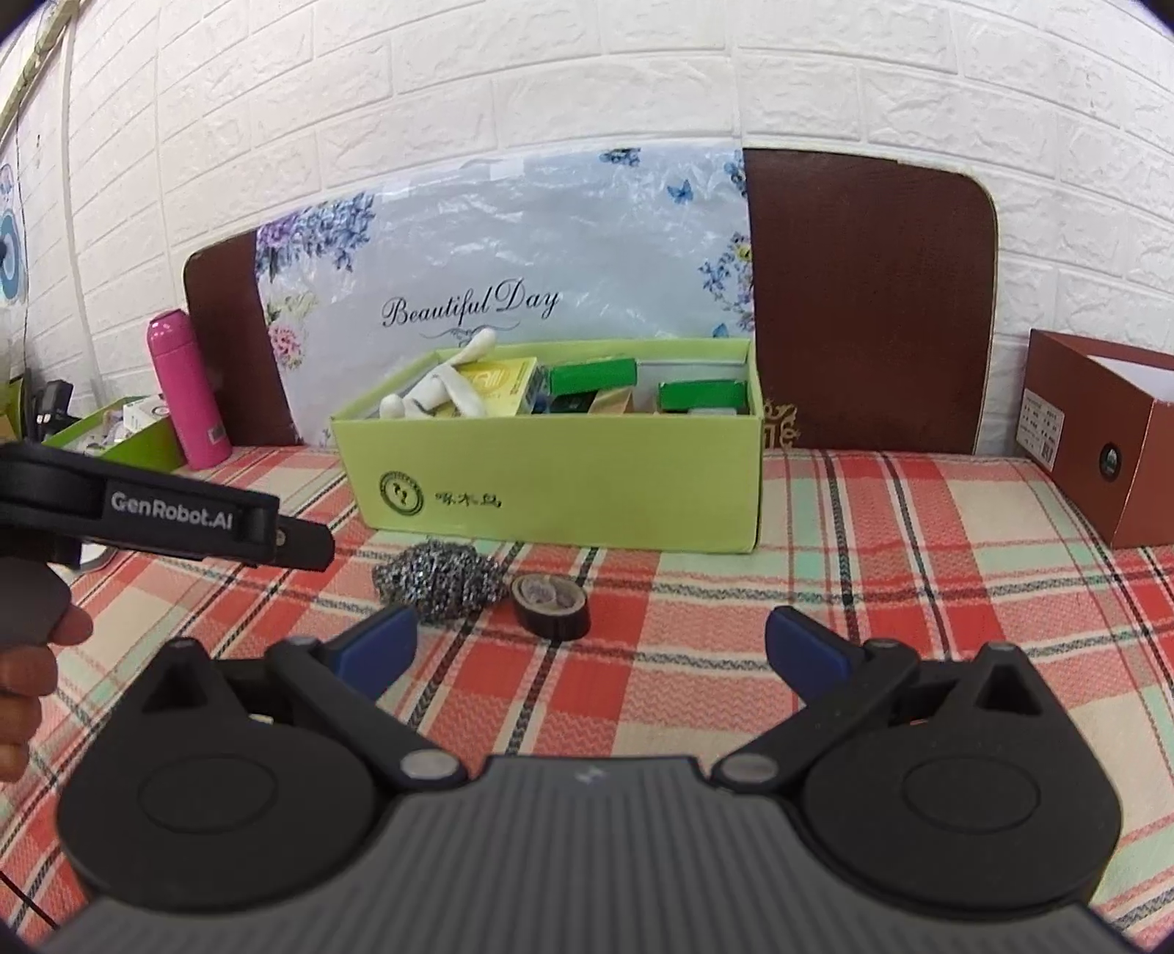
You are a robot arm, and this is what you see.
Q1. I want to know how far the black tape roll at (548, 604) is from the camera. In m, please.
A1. Close to 0.270m.

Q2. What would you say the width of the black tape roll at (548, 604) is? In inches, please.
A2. Looks like 1.5in.

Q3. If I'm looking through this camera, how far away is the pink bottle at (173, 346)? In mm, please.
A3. 477mm.

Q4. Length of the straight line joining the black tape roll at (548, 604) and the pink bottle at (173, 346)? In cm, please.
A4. About 54.3cm apart.

